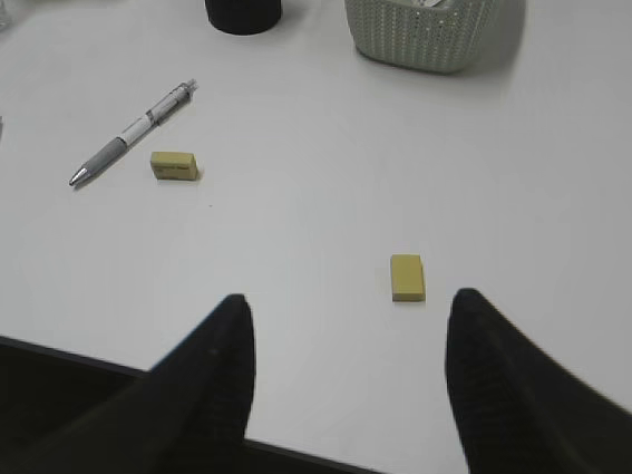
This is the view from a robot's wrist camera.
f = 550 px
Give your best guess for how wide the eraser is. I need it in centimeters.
about 2.2 centimeters
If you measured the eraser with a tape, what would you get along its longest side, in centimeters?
about 3.4 centimeters
